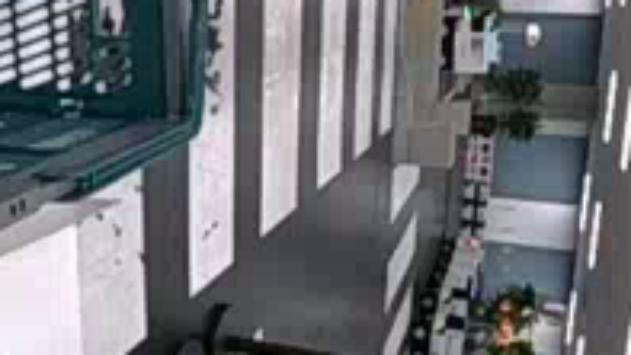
### Depth to the spot at (280, 116), please. Answer in a sentence.
The distance from the camera to the spot at (280, 116) is 3.32 meters.

### Depth to the spot at (315, 20), please. Answer in a sentence.
The distance from the camera to the spot at (315, 20) is 3.74 meters.

### Depth to the spot at (417, 148), please. Answer in a sentence.
The distance from the camera to the spot at (417, 148) is 6.58 meters.

### Depth to the spot at (462, 193), please. Answer in a sentence.
The distance from the camera to the spot at (462, 193) is 13.91 meters.

